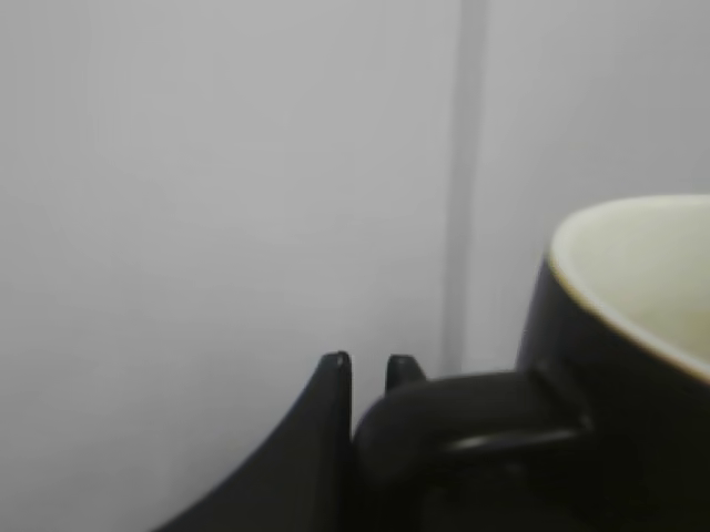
The surface at [13, 309] is how far from the surface at [437, 229] in cm? about 23.3 cm
The surface at [391, 326] and the surface at [293, 357]: distance in cm? about 6.4 cm
Range to the surface at [403, 220] in cm? about 32.1 cm
Checking: how far is the surface at [293, 357] from my camera right now in cm? about 33.3 cm
